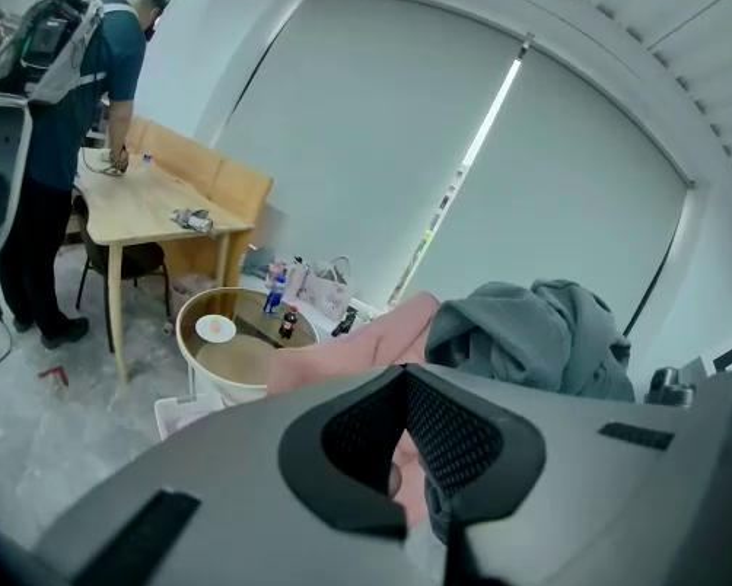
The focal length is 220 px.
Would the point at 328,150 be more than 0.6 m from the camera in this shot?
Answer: Yes.
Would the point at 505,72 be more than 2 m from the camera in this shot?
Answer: No.
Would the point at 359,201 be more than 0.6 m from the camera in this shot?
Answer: Yes.
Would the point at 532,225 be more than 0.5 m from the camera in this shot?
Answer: Yes.
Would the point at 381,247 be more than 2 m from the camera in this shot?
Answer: No.
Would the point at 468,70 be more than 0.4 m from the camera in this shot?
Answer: Yes.
